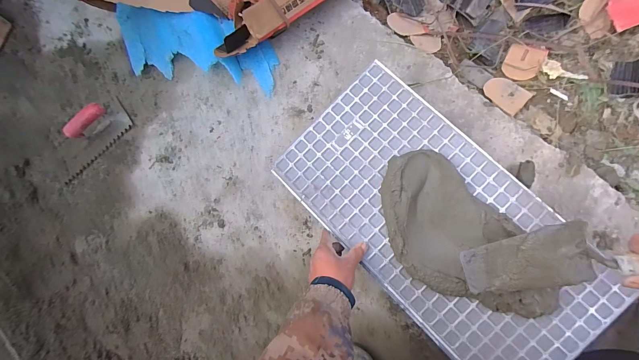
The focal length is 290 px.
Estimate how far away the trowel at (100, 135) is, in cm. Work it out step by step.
Opposite edges: (64, 182), (132, 120)
Physical span ≈ 24.3 cm
Span in the image = √((132 − 64)² + (182 − 120)²) = 92 px
Depth = focal length × physical span / span in the image = 290 × 24.3 / 92 = 76.6 cm
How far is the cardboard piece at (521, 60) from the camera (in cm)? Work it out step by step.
Opposite edges: (505, 57), (540, 69)
Physical span ≈ 9.2 cm
Span in the image = √((540 − 505)² + (69 − 57)²) = 37 px
Depth = focal length × physical span / span in the image = 290 × 9.2 / 37 = 72.1 cm
